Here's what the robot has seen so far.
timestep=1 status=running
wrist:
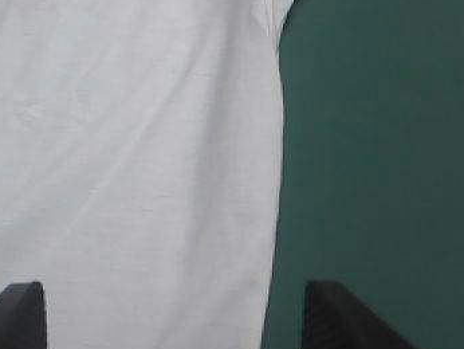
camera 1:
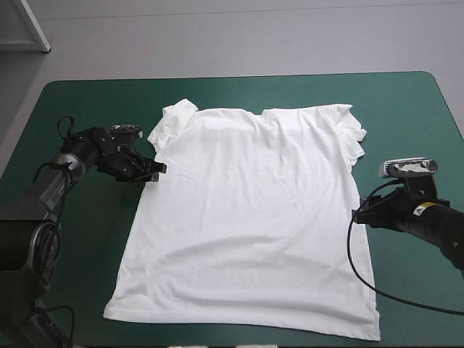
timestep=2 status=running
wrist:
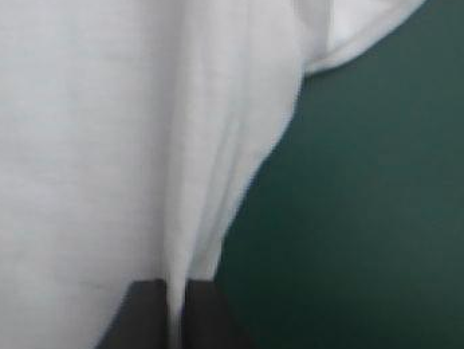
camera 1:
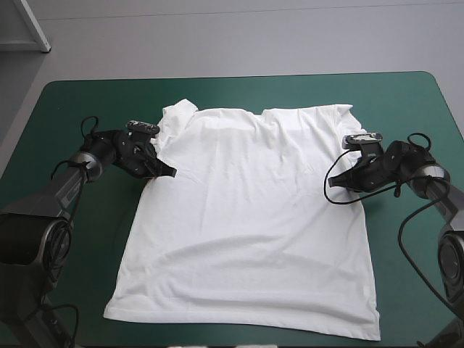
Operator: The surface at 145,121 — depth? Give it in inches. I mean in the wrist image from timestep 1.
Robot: It's about 11.3 inches away.
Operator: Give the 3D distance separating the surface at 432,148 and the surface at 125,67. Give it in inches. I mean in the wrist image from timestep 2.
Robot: Just about 2.4 inches.
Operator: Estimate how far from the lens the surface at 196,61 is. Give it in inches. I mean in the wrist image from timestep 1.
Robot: Depth: 11.8 inches.
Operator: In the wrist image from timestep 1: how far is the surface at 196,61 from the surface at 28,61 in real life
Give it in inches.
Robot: That's roughly 3.1 inches.
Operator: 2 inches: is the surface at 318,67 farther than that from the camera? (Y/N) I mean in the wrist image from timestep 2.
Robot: Y
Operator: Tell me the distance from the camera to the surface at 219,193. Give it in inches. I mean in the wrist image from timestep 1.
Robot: 10.8 inches.
